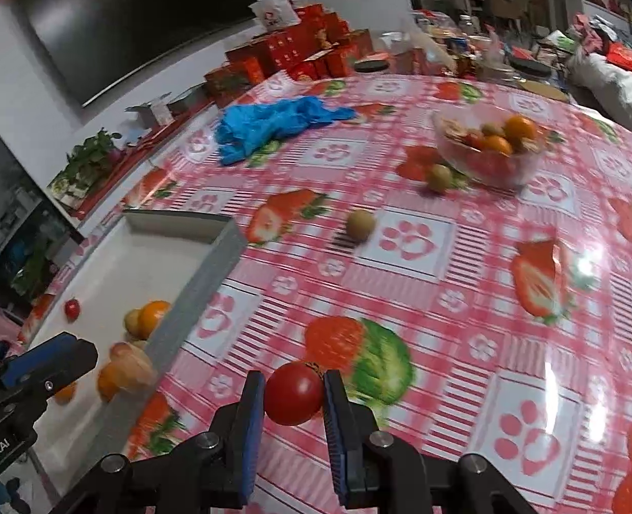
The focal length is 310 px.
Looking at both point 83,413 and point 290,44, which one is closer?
point 83,413

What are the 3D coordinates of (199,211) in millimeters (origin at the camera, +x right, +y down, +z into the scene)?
(-143, -60, 369)

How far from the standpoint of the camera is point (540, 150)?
222 mm

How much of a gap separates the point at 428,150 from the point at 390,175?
0.07m

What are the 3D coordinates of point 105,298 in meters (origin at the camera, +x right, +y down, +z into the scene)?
(-0.243, 0.041, 0.302)

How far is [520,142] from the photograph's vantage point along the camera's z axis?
256mm

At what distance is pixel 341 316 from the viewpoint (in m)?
0.22

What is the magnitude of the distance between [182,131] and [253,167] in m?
1.57

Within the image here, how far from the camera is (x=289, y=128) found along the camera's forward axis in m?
0.43

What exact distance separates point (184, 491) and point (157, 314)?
20.1 centimetres

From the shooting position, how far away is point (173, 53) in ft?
5.58

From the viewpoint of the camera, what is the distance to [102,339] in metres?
0.26

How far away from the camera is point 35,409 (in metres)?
0.09

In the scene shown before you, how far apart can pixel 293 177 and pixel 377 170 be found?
9.7 centimetres

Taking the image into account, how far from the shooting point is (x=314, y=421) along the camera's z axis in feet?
0.56

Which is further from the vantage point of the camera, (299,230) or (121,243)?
(121,243)

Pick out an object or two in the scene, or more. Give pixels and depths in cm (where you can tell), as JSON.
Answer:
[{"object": "glass bowl", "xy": [486, 145]}, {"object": "red tomato", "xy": [295, 393], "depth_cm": 10.1}]

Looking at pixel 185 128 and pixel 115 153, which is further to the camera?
pixel 185 128
